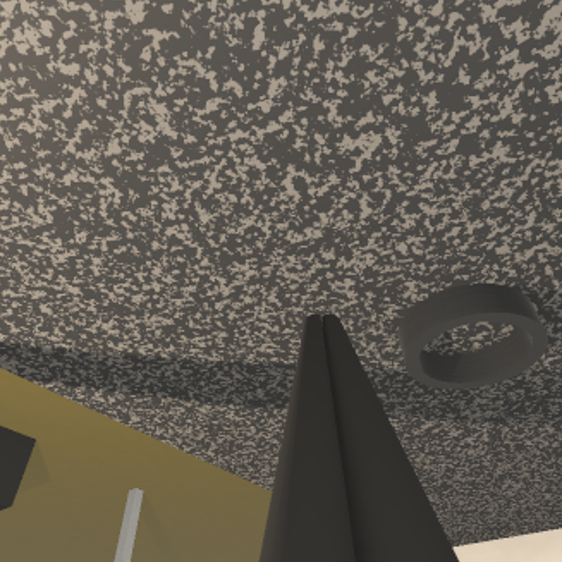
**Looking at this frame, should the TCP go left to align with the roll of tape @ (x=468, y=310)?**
no

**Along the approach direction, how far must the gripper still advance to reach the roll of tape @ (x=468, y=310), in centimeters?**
about 9.6 cm

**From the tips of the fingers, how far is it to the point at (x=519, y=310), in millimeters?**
about 215 mm

